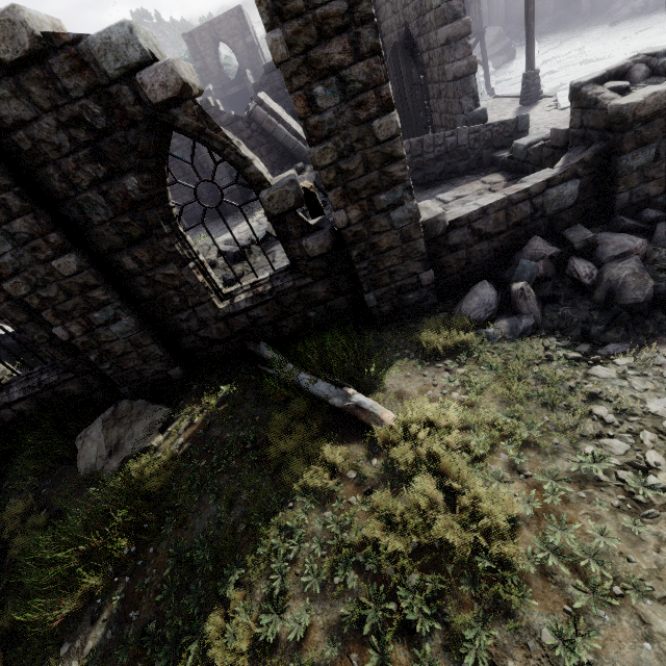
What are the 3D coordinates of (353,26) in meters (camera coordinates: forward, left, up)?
(4.15, -0.25, 3.82)

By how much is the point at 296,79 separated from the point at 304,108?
0.33 meters

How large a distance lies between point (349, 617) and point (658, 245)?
694 centimetres

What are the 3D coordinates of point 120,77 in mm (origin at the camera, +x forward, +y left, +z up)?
(4352, 2781, 3338)

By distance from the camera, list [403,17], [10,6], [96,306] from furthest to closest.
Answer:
1. [403,17]
2. [96,306]
3. [10,6]

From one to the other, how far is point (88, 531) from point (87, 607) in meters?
0.88

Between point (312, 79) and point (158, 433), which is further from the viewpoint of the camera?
point (158, 433)

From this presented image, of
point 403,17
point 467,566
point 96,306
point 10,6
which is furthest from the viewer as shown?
point 403,17

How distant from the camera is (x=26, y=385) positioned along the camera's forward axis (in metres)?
7.03

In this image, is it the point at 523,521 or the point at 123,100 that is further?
the point at 123,100

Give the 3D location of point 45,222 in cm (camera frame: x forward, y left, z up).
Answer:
(496, 428, 165)

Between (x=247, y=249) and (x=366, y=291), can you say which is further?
(x=247, y=249)

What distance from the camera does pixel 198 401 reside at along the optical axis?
6.39 m

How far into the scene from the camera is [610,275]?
5.00 meters

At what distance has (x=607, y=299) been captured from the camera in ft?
16.4

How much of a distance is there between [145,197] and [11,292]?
2743 mm

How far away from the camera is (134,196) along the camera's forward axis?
17.0ft

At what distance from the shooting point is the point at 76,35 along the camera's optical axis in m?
4.11

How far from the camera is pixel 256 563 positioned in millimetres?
3746

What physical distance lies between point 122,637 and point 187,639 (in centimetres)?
106

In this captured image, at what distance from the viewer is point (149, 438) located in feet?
19.4

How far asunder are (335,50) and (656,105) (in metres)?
4.94

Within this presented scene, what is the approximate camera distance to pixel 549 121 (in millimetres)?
13055
